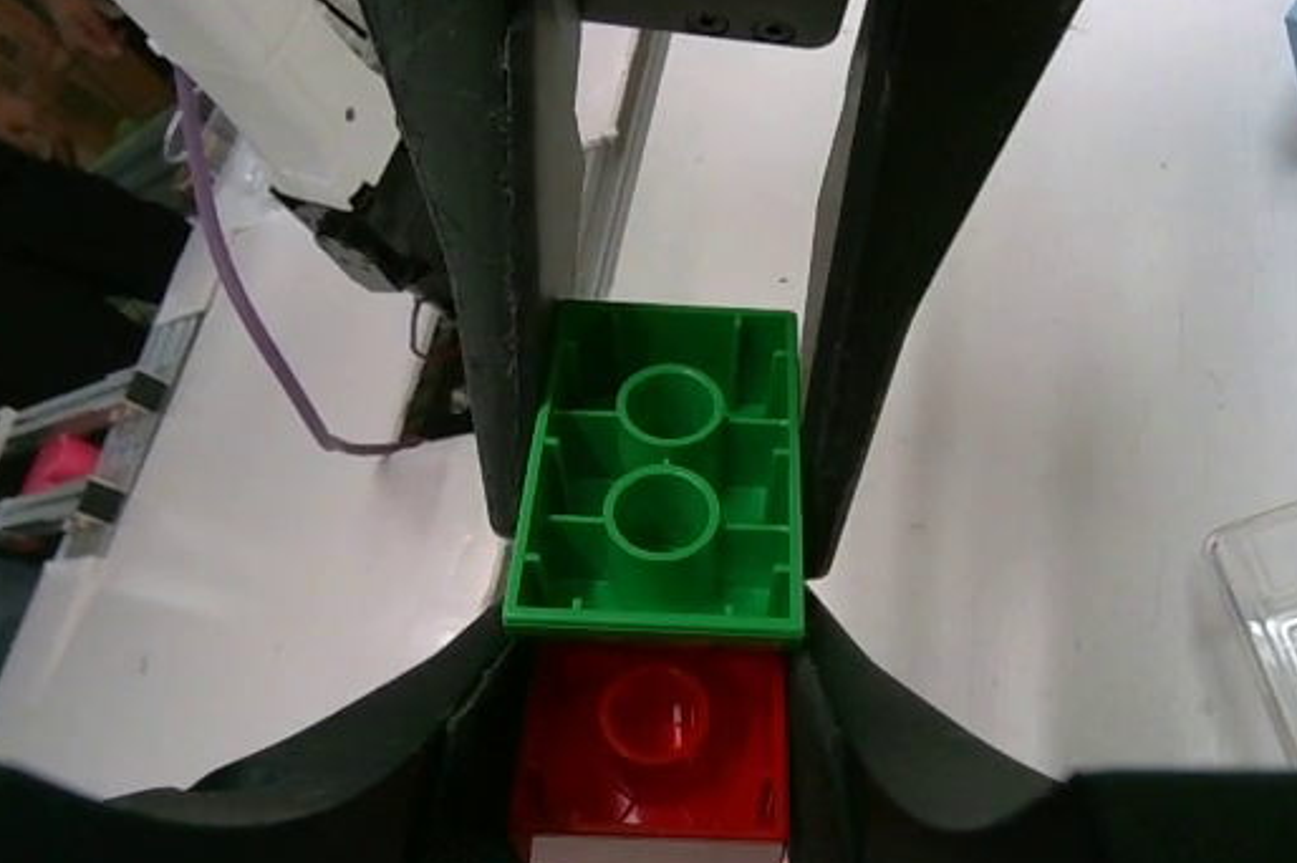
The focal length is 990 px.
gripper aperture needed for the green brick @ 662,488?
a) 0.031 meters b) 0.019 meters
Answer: a)
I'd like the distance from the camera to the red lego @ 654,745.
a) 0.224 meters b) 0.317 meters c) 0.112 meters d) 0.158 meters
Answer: c)
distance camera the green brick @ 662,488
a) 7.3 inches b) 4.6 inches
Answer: b)
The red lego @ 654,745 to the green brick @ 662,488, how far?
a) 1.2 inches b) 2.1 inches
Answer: a)
